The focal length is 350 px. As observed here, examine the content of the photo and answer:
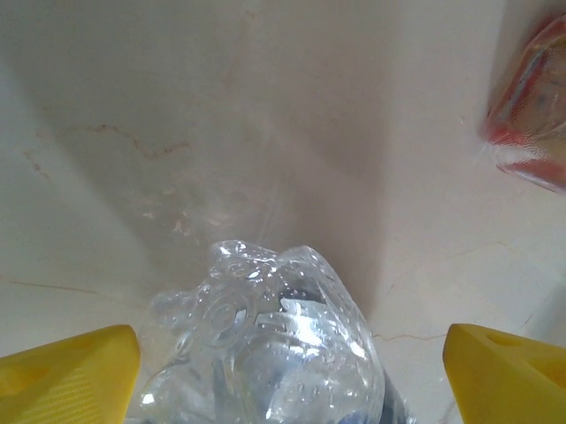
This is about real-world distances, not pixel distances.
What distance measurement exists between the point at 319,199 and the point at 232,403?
73mm

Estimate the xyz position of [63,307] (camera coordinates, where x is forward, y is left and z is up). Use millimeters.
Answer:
(104, 66, -29)

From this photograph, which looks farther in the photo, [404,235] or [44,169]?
[404,235]

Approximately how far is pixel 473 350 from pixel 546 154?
70mm

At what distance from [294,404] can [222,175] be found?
0.078m

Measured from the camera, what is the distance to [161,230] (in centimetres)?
10.3

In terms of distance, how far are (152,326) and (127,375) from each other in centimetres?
2.9

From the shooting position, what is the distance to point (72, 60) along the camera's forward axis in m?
0.075

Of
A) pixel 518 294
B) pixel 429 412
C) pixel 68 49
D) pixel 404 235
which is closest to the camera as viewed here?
pixel 68 49

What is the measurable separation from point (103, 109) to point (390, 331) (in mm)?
162

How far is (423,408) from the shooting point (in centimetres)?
24.9

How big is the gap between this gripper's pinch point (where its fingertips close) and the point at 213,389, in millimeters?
39

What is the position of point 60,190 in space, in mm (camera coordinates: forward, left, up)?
(87, 56, 5)

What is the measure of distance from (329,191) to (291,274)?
32 millimetres

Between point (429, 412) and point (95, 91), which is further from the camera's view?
point (429, 412)

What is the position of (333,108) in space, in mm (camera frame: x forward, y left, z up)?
(103, -15, 31)

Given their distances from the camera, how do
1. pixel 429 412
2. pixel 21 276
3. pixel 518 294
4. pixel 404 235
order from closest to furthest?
pixel 21 276, pixel 404 235, pixel 518 294, pixel 429 412

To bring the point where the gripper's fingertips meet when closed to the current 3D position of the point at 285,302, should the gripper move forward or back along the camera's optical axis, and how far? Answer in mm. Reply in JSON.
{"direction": "forward", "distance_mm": 25}

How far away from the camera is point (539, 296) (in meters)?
0.225

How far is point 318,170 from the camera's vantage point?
11.2 cm

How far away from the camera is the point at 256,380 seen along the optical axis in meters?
0.111

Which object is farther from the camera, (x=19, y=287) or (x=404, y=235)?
(x=404, y=235)

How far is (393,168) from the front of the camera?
124mm

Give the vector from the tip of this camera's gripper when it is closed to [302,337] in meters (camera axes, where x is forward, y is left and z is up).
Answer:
(0.024, -0.005, -0.008)

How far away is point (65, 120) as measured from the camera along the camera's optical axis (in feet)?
0.262

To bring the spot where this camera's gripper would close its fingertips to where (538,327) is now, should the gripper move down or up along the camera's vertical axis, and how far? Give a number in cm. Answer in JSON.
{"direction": "down", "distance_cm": 5.0}

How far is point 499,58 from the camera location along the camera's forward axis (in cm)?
11.6
